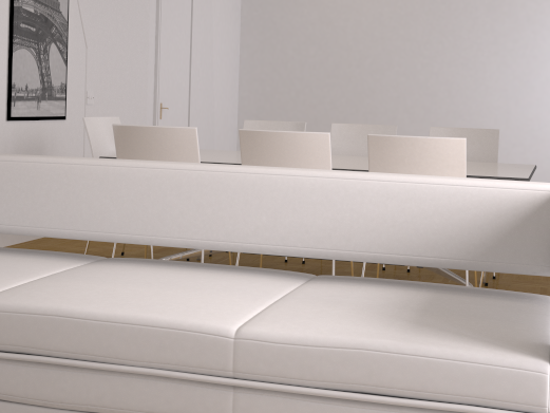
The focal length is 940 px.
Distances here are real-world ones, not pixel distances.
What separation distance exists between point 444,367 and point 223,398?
21.8 inches

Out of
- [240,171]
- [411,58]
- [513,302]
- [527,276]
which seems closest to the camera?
[513,302]

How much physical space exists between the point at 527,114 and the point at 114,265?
8199mm

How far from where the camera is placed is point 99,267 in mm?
3025

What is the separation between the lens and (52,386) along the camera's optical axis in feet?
8.18

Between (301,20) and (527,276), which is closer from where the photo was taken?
(527,276)

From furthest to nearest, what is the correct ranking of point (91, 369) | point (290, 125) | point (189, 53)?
point (189, 53) > point (290, 125) > point (91, 369)

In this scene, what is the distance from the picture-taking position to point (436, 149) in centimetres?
440

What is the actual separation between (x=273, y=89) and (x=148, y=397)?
910cm

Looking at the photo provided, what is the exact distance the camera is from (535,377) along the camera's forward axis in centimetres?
211

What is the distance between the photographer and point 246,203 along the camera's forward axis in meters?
2.96

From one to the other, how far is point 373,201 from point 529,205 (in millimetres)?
460

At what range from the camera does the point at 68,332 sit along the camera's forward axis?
8.06 ft

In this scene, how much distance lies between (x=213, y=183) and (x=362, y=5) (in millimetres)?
8297

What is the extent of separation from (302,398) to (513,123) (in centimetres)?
873

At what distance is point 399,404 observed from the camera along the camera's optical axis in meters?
2.21

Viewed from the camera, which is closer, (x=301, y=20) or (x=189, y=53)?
(x=189, y=53)

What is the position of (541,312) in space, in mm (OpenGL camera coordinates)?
(730, -288, -2591)

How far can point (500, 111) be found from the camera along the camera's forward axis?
34.5 feet

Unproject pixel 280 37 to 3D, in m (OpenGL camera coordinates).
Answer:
(0.06, 2.05, -11.22)

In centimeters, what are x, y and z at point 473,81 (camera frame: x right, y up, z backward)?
(227, 142, -1059)

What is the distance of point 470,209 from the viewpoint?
275 cm

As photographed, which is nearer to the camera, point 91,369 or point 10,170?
point 91,369
